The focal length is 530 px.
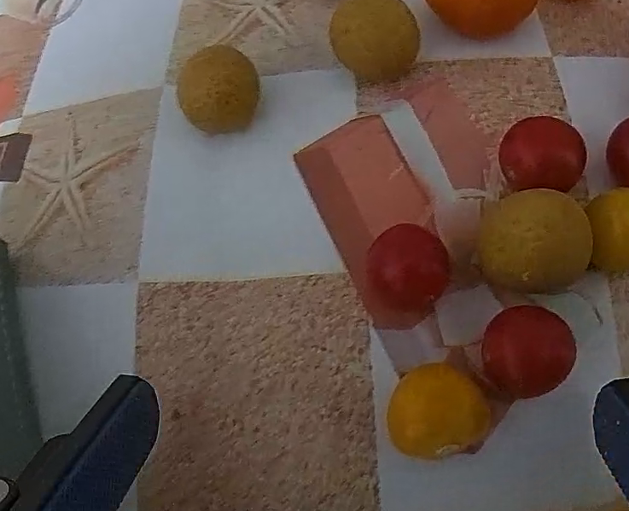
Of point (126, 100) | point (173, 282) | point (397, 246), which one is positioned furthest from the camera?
point (126, 100)

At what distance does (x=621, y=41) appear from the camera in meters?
0.145

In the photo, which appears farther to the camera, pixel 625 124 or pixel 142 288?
pixel 142 288

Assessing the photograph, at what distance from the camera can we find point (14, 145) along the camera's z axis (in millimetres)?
170

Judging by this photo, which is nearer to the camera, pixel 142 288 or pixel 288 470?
pixel 288 470

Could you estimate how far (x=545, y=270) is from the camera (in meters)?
0.111

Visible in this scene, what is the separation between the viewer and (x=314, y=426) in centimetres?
12.5

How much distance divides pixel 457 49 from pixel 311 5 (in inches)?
2.09

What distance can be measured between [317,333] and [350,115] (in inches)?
2.53

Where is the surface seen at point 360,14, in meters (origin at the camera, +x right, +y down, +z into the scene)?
(0.012, -0.068, 0.136)

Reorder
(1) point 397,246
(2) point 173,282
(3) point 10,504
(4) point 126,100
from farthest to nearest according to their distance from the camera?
(4) point 126,100 → (2) point 173,282 → (1) point 397,246 → (3) point 10,504

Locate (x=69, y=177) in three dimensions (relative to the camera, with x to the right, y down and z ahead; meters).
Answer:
(-0.081, -0.024, 0.160)

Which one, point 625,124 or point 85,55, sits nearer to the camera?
point 625,124

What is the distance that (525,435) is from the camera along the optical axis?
0.115 meters

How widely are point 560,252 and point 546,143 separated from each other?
0.029 metres

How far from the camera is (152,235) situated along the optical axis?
14.8 centimetres

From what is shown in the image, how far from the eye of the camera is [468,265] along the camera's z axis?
13.1 centimetres

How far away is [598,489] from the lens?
10.7 centimetres

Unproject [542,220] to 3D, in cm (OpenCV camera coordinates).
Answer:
(5.1, -0.8, 11.1)

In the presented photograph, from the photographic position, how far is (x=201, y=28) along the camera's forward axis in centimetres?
17.1

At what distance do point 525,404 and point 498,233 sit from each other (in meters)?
0.043

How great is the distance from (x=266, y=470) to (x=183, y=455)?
0.073 feet

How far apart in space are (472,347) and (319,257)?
0.149 feet
